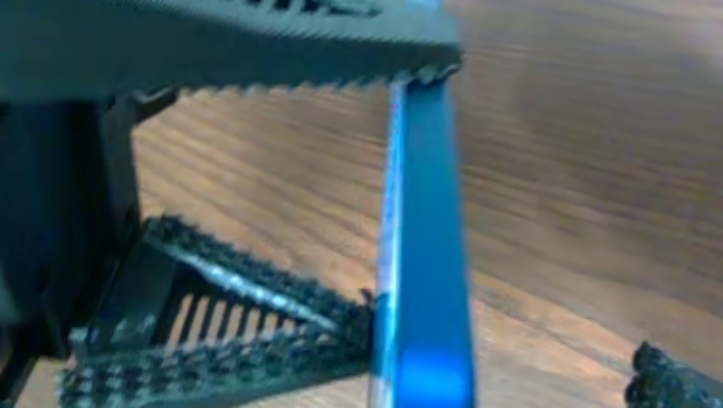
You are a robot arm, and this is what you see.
Looking at this photo, what's the depth of the spot at pixel (100, 162)?
0.144 metres.
between the spot at pixel (102, 255) and the spot at pixel (587, 310) which is further from camera
The spot at pixel (587, 310).
Assess if the spot at pixel (716, 295) is at a larger distance from the camera than the spot at pixel (416, 160).
Yes.
